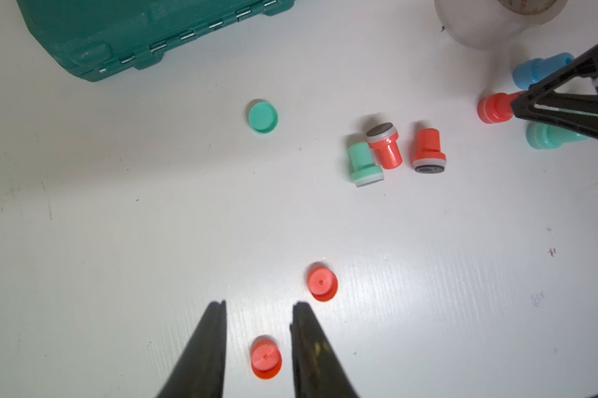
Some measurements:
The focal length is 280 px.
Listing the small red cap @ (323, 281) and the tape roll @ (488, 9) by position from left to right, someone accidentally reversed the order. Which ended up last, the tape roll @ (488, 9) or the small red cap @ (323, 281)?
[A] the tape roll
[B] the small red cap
[B] the small red cap
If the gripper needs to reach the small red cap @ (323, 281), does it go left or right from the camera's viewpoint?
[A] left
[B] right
[B] right
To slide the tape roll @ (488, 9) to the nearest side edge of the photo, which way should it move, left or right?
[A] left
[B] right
[B] right
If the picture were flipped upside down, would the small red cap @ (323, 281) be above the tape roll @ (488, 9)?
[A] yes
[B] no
[A] yes
